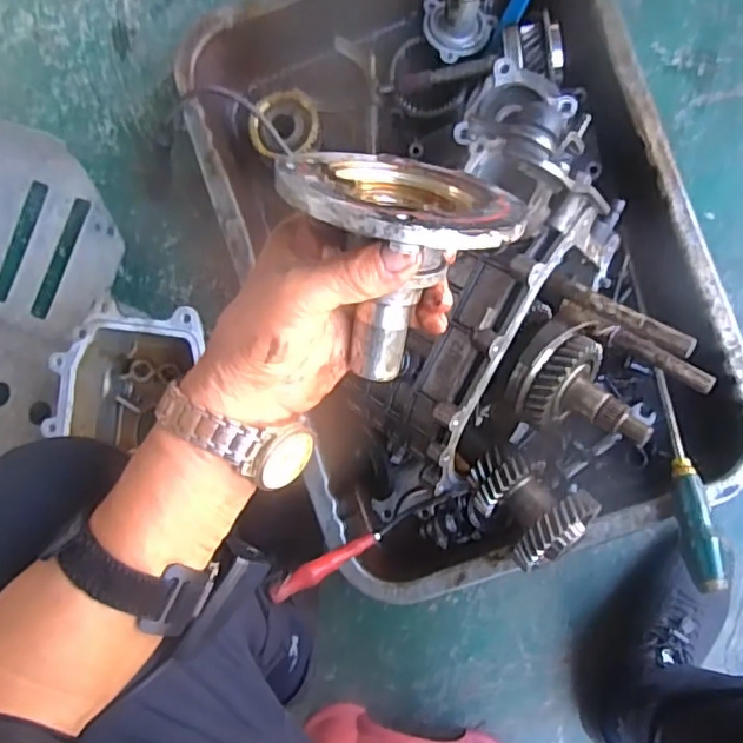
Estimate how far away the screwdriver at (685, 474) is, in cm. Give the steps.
Edge pixels: (654, 370), (724, 591)
Physical size across the line of sight ≈ 21.9 cm
Size in the image = √((724 − 654)² + (591 − 370)²) = 232 px
Focal length ≈ 660 px
Distance from the camera = focal length × physical size ÷ size in the image = 660 × 21.9 ÷ 232 = 62.3 cm
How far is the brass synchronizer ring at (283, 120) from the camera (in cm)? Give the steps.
Edge pixels: (247, 124), (320, 124)
Physical size across the line of sight ≈ 8.1 cm
Size in the image = 320 − 247 = 73 px
Distance from the camera = focal length × physical size ÷ size in the image = 660 × 8.1 ÷ 73 = 73.2 cm
